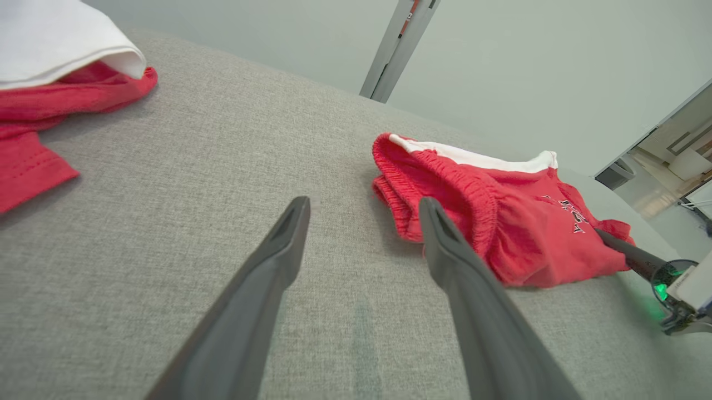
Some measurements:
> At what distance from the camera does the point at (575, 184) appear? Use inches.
18.0 inches
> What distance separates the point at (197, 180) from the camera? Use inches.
6.5 inches
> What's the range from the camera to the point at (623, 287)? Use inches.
10.8 inches
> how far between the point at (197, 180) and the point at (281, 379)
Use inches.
4.7 inches
